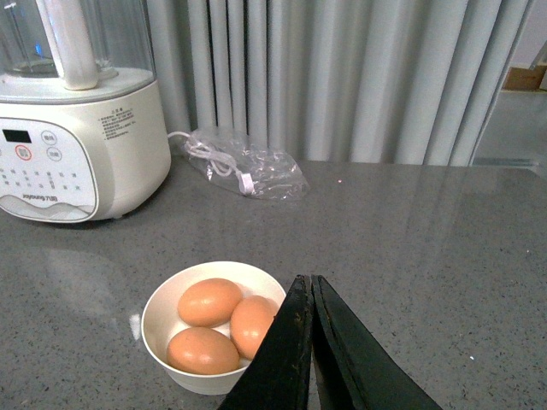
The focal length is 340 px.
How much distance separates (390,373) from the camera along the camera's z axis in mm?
63

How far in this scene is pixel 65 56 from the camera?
1.192 feet

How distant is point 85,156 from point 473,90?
2.027 ft

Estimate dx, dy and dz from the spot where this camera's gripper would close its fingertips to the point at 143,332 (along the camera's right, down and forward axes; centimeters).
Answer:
(-10.7, 7.1, 15.5)

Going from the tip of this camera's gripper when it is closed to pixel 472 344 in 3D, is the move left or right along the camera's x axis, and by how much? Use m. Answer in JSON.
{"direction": "right", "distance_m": 0.173}

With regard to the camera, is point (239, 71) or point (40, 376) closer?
point (40, 376)

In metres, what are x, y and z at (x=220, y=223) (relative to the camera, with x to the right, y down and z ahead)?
(-0.074, 0.020, 0.471)

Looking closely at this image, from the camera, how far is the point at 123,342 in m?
0.304

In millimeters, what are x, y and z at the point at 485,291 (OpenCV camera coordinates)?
(230, 90, 366)

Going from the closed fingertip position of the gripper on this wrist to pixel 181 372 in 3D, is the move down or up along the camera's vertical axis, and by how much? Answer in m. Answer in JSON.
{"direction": "down", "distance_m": 0.089}

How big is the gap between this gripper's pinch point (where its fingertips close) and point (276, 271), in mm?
293

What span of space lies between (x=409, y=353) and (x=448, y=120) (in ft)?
1.563

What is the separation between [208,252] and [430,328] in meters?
0.255

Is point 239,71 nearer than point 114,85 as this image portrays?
No

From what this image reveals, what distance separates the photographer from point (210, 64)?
0.589 meters

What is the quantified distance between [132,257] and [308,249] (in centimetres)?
21.1

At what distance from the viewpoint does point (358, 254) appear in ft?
1.372

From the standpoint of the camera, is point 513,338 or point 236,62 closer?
point 513,338

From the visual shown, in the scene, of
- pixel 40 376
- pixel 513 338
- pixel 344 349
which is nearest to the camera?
pixel 344 349

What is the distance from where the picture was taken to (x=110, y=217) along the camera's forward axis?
1.493 feet

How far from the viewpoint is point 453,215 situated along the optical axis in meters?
0.502

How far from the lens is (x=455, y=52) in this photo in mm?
560

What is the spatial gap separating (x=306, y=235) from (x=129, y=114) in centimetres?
26.8

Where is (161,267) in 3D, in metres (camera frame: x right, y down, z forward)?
(-0.129, 0.067, 0.390)

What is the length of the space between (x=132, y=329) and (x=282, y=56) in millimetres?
471

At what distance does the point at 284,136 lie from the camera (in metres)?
0.658

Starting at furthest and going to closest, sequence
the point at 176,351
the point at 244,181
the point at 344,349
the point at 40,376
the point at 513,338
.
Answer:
the point at 244,181 > the point at 513,338 > the point at 40,376 > the point at 176,351 > the point at 344,349
